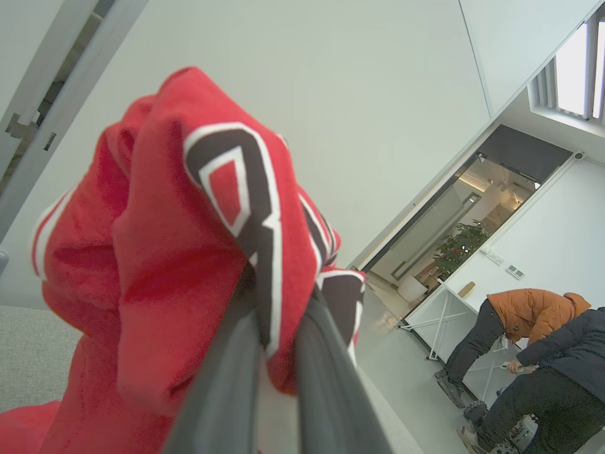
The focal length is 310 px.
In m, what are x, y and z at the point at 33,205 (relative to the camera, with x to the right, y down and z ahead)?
(-0.497, -0.039, 0.514)

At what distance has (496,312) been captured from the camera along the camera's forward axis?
2811 millimetres

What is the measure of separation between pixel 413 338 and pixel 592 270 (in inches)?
69.77

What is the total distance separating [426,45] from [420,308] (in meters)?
3.403

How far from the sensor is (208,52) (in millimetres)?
529

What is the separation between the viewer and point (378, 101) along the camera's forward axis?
2.629ft

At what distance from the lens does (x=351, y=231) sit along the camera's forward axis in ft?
3.531

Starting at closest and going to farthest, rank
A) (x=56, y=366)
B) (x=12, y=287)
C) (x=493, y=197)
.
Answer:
(x=56, y=366), (x=12, y=287), (x=493, y=197)

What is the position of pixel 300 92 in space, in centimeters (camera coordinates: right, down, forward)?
(-0.4, -29.0, 67.1)

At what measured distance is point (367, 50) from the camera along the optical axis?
69.4cm

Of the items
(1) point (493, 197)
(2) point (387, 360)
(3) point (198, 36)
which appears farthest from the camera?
(1) point (493, 197)

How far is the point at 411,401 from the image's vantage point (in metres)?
2.501

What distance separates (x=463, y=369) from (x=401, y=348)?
0.551 m

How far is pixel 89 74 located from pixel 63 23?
0.074 m

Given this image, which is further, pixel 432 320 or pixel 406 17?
pixel 432 320

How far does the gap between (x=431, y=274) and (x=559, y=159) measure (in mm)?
1849

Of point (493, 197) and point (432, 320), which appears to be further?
point (493, 197)

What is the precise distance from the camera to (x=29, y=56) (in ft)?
1.303

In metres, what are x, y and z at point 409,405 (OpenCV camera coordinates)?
(0.791, 1.331, 2.404)

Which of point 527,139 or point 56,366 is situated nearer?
point 56,366

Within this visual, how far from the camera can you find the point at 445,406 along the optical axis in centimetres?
284.0

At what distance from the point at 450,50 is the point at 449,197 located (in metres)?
3.720

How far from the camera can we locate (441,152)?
1069 millimetres
